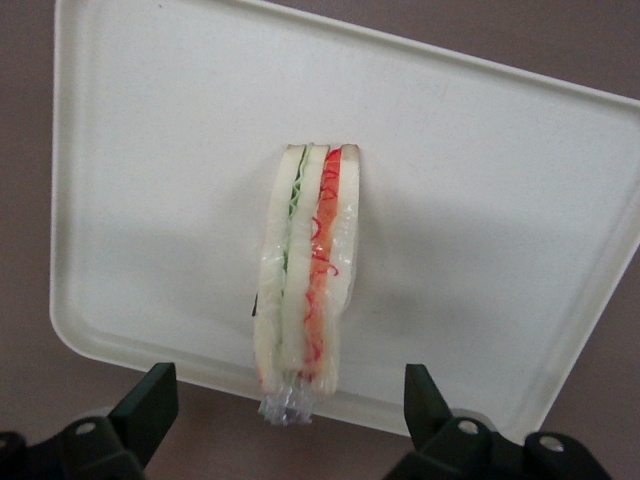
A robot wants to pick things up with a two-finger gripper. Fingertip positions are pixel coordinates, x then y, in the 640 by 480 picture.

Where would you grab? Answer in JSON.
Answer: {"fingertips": [[242, 275], [370, 286]]}

